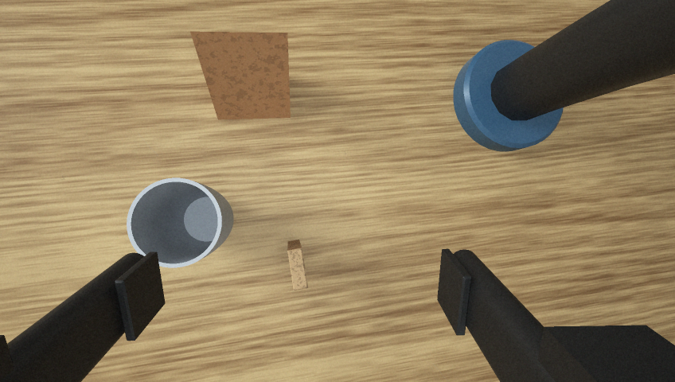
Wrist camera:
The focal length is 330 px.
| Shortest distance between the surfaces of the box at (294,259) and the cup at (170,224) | 0.04 m |
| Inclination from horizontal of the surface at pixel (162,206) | 86 deg |
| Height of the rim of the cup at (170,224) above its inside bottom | 0.07 m |
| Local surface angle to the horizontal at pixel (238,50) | 64 deg |
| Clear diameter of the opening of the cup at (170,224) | 0.04 m |
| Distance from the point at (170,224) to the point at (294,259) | 0.09 m |
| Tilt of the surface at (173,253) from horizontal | 88 deg |
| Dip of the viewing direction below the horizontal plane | 81 deg |
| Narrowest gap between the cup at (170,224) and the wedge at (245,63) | 0.06 m |
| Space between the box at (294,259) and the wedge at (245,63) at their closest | 0.09 m |
